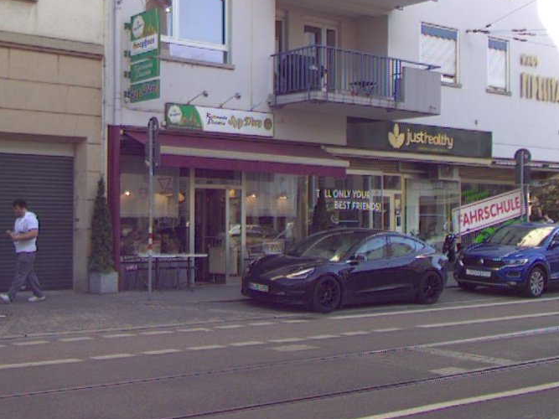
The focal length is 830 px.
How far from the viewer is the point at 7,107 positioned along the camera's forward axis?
14852 millimetres

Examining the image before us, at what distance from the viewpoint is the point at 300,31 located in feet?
71.8

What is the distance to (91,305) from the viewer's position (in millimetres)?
13313

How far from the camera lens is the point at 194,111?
17841 millimetres

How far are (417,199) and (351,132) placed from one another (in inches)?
219

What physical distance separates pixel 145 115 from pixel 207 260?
5.75 meters

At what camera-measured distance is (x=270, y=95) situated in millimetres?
19170

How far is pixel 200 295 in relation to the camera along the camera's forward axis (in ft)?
50.5

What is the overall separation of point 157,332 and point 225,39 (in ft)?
30.8

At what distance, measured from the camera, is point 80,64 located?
15.9 m

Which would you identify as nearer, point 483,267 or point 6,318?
point 6,318

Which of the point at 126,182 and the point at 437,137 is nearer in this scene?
the point at 126,182

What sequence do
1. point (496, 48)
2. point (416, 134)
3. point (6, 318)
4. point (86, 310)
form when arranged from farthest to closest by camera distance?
point (496, 48) > point (416, 134) > point (86, 310) > point (6, 318)

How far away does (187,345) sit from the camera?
9.58 metres

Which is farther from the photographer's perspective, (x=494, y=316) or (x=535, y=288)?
(x=535, y=288)

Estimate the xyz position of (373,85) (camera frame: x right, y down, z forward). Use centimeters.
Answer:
(237, -315, 2243)

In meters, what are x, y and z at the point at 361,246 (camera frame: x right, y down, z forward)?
(1.64, 0.75, 17.88)

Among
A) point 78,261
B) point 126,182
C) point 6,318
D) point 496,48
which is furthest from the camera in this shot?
point 496,48

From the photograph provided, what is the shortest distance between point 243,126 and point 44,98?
506 centimetres

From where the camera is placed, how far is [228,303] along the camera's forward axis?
47.7 feet

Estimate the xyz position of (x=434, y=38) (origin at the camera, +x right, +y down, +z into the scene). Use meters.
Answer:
(4.13, -4.53, 23.74)

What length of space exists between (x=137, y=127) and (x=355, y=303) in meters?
5.60

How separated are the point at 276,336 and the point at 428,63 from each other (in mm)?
14758
